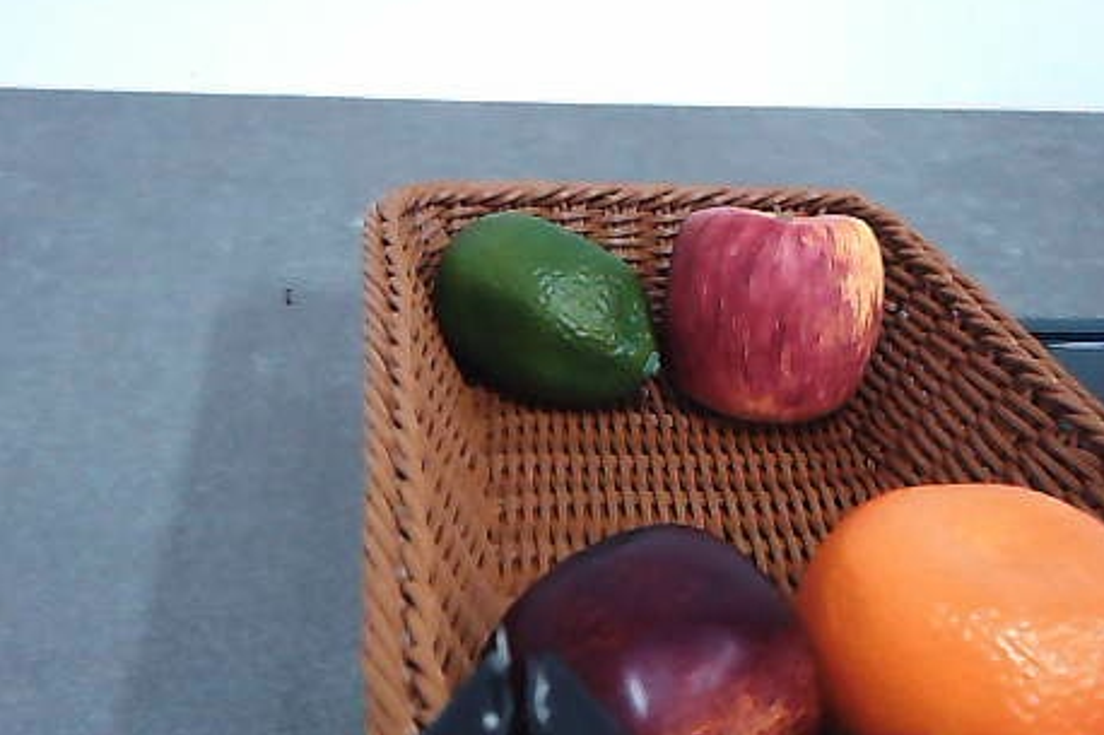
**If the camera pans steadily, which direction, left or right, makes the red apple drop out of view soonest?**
Left.

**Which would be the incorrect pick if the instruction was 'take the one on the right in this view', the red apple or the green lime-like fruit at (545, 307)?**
The green lime-like fruit.

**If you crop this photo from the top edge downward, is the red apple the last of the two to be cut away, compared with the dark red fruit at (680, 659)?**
No.

